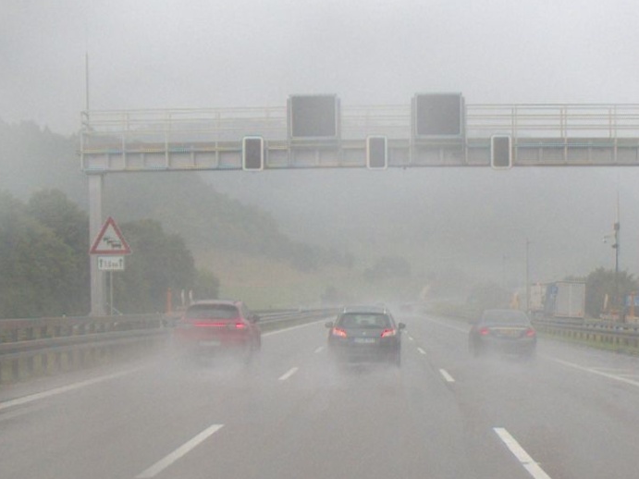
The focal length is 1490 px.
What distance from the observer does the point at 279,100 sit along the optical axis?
44906 millimetres

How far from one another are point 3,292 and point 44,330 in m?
1.44

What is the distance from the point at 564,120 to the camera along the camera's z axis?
4554 cm

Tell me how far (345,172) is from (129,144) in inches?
278

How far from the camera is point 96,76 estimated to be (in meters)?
41.1

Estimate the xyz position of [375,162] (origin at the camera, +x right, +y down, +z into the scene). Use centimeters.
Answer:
(170, -221, 4489)

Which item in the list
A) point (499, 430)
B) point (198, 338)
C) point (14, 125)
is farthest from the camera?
point (14, 125)

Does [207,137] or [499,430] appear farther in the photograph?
[207,137]

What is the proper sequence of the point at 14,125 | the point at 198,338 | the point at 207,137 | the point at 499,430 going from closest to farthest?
the point at 499,430
the point at 198,338
the point at 14,125
the point at 207,137

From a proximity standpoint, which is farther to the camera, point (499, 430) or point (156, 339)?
point (156, 339)

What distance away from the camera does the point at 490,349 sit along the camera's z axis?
42433 mm

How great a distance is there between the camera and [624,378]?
4163 cm

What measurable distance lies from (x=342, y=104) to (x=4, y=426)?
1332 centimetres

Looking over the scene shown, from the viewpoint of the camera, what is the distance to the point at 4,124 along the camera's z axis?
40.8 metres

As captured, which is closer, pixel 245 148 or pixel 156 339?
pixel 156 339

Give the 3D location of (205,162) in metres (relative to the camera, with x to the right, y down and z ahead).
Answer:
(-3.42, -2.22, 45.46)

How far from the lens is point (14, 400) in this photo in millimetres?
40661

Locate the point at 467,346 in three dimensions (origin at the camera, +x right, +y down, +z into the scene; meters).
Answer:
(4.44, 3.07, 44.72)

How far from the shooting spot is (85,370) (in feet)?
134

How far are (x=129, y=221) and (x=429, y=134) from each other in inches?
374

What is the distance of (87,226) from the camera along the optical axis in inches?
1624

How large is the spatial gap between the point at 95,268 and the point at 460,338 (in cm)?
1112

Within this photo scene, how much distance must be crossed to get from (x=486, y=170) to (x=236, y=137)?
755 centimetres
